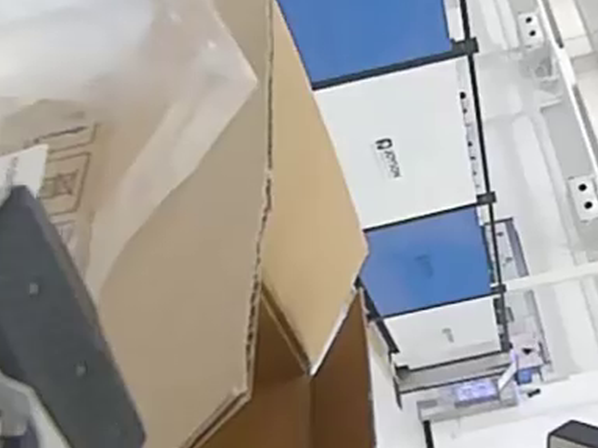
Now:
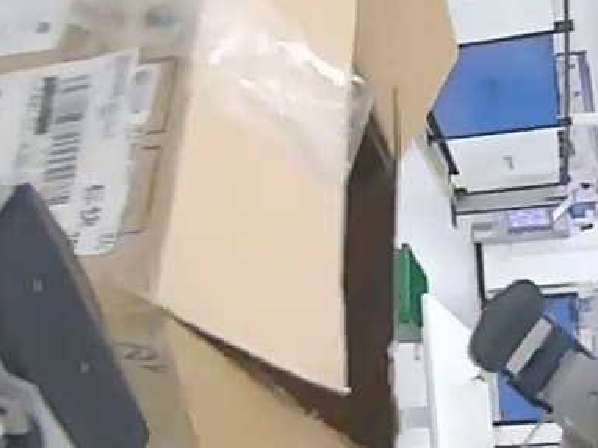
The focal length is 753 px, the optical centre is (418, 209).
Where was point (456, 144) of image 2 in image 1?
[393, 322]
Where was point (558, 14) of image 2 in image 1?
[480, 187]
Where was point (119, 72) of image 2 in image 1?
out of view
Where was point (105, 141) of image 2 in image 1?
out of view
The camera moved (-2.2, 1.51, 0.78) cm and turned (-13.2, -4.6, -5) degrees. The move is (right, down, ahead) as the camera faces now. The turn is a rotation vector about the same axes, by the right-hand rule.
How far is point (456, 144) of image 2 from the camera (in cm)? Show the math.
Match in image 1: (393, 322)
Lens distortion: small
Without the rotation = (393, 322) rotated by (13.2, 4.6, 5) degrees = (452, 148)
Parallax in x = 452 - 456 = -4 px, too small to triangulate
Depth ~ 599.9 cm
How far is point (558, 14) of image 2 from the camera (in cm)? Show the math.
Match in image 1: (480, 187)
Lens distortion: small
Without the rotation = (480, 187) rotated by (13.2, 4.6, 5) degrees = (554, 17)
Parallax in x = 554 - 558 = -4 px, too small to triangulate
Depth ~ 425.9 cm
